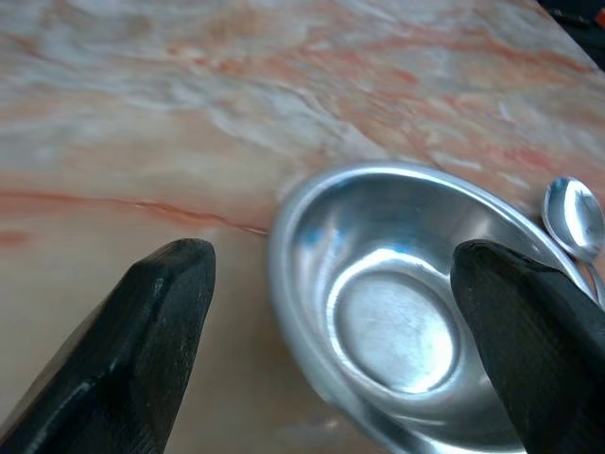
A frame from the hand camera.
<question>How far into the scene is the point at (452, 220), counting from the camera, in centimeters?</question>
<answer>Seen from the camera, the point at (452, 220) lies at a depth of 17.5 centimeters.</answer>
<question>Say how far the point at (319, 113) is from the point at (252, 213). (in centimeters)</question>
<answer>distance from the point at (319, 113) to the point at (252, 213) is roughly 11.5 centimeters</answer>
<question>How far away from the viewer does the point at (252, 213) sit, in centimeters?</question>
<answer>The z-distance from the camera to the point at (252, 213) is 19.8 centimeters.</answer>
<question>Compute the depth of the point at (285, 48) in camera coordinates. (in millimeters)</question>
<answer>The point at (285, 48) appears at a camera distance of 340 millimeters.</answer>
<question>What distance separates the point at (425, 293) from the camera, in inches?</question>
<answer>The point at (425, 293) sits 7.0 inches from the camera.</answer>
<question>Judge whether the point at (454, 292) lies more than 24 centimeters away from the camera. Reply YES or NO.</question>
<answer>NO</answer>
